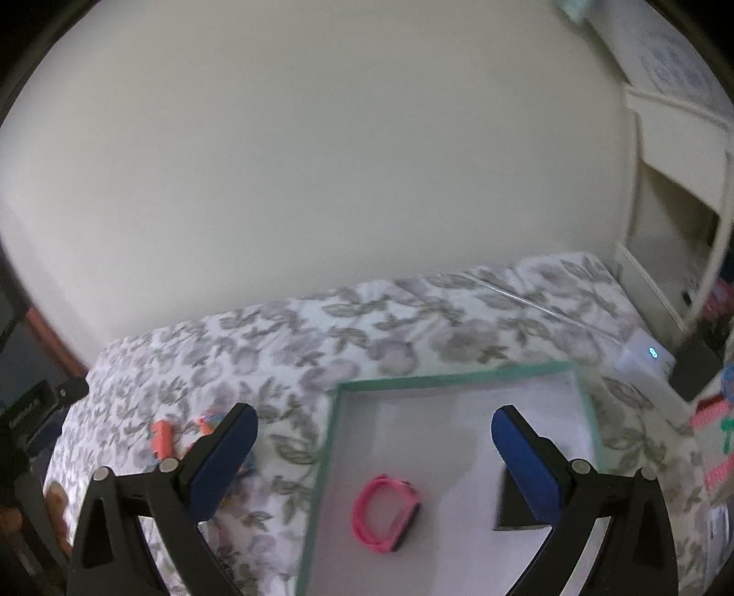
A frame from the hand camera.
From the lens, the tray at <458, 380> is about 24.2 cm away.
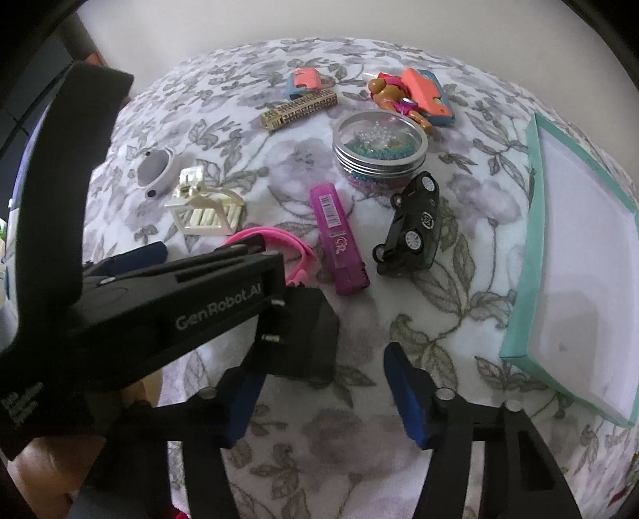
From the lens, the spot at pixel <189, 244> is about 17.4 cm away.
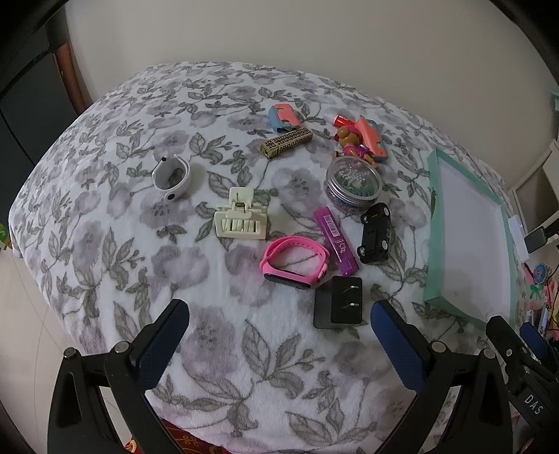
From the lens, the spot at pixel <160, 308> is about 18.4 cm away.
